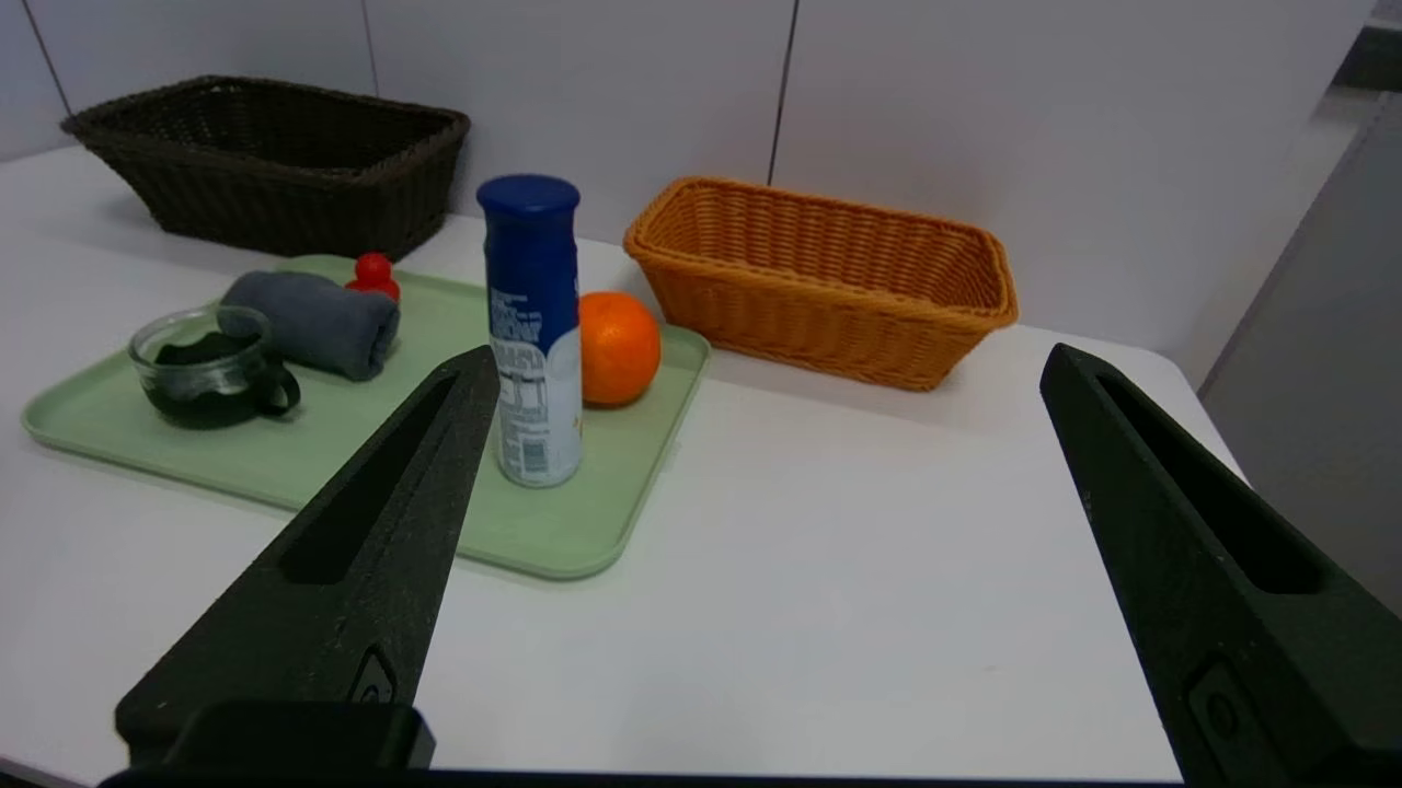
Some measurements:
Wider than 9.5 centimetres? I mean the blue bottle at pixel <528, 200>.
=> no
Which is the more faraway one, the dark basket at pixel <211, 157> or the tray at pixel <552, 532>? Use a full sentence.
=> Of the dark basket at pixel <211, 157> and the tray at pixel <552, 532>, the more distant from the viewpoint is the dark basket.
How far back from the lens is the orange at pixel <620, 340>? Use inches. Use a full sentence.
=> The orange at pixel <620, 340> sits 18.1 inches from the camera.
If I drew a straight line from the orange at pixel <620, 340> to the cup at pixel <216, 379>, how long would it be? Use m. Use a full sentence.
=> Measured point to point, the orange at pixel <620, 340> and the cup at pixel <216, 379> are 0.240 metres apart.
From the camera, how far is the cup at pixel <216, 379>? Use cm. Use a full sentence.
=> The cup at pixel <216, 379> sits 41.8 centimetres from the camera.
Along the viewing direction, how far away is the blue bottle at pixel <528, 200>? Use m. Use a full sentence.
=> From where the picture was taken, the blue bottle at pixel <528, 200> is about 0.327 metres away.
